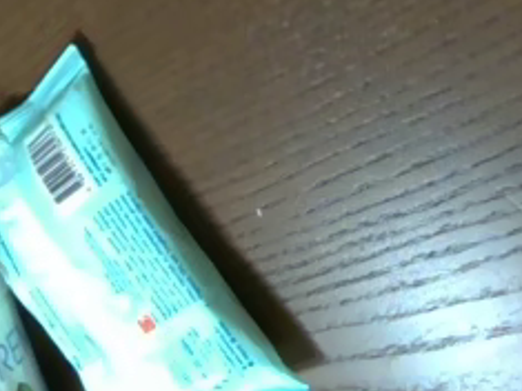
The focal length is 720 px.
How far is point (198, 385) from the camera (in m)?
0.226
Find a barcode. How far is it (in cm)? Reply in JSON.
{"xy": [63, 178], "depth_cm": 23.1}
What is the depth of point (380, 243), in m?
0.209
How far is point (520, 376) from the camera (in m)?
0.202
